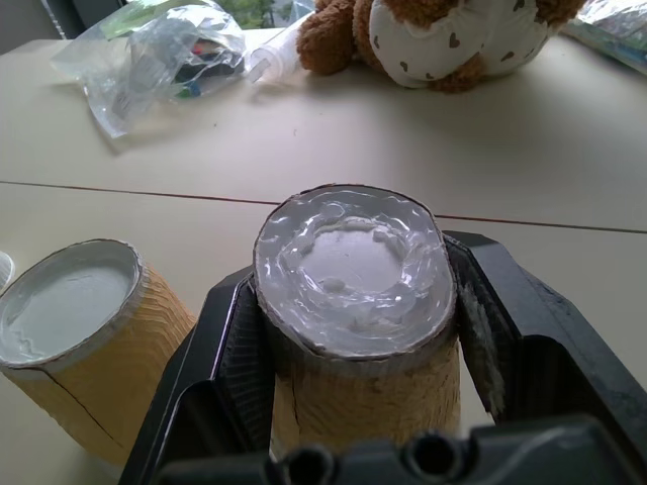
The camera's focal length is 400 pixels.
Q: Tell me how far into the scene the point at (419, 227) sits, measured from the camera.
A: 9.1 cm from the camera.
Q: Along the camera's viewing axis, how much farther is the point at (195, 40) than the point at (377, 397)?
A: 34.0 cm.
Q: At what distance from the camera does the point at (236, 331) appear?
A: Approximately 7.2 cm.
Q: Depth-wise, the point at (123, 149) or the point at (491, 359): which comes first?
A: the point at (491, 359)
Q: For this image, determine the depth of the point at (302, 123).
A: 36.8 cm.
Q: How distant is the point at (419, 227) from the point at (302, 123)?
A: About 29.9 cm.
